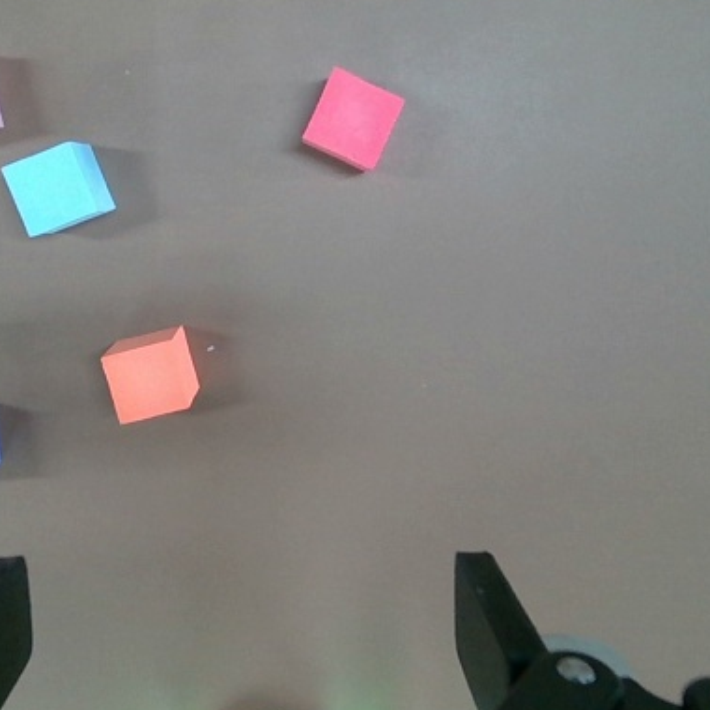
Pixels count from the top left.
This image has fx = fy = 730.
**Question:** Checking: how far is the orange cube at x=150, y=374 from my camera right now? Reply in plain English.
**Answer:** Depth: 59.2cm.

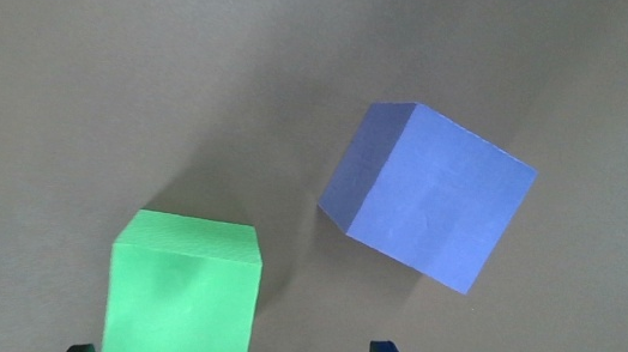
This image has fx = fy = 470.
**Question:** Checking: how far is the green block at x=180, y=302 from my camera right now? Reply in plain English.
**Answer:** Depth: 18.0cm.

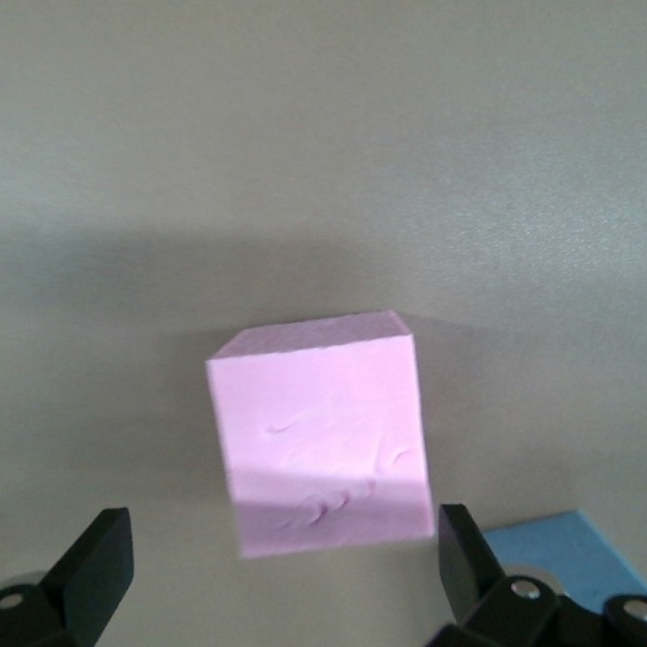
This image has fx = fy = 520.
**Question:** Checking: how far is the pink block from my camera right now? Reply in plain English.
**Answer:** Depth: 15.4cm.

